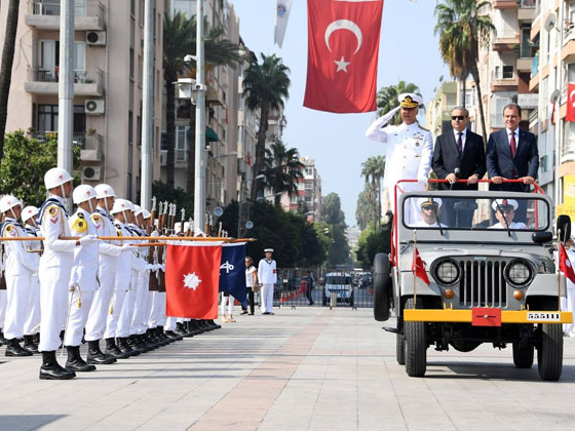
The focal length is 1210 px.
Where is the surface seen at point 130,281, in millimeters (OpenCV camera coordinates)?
(-2369, 1002, 18312)

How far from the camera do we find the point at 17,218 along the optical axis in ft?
58.8

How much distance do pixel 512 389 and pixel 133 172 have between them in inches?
1807

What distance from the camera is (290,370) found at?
588 inches

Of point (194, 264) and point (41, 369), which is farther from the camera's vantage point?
point (194, 264)

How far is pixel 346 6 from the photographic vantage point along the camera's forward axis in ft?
65.4

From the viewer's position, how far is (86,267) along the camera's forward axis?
14.1 m

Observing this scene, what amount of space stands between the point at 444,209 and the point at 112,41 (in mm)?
42149

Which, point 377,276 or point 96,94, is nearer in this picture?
point 377,276

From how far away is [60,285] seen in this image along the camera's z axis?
13.5 m

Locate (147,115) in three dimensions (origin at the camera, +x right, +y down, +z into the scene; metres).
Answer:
(-3.73, -2.67, 32.23)

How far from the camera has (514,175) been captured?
1539cm

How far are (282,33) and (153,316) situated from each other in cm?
593

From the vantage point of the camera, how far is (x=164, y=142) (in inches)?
2784

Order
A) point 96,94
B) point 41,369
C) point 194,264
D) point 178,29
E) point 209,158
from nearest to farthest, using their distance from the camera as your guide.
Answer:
point 41,369
point 194,264
point 96,94
point 178,29
point 209,158

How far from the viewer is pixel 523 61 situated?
258ft

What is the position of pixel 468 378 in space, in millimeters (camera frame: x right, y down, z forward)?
(2150, 1931, 14414)

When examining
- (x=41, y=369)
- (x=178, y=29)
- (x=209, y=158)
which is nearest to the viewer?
(x=41, y=369)

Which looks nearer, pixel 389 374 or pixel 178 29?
pixel 389 374

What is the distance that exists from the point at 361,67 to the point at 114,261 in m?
5.66

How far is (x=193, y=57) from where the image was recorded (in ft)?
117

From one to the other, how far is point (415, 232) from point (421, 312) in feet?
4.50

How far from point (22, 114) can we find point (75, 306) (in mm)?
41678
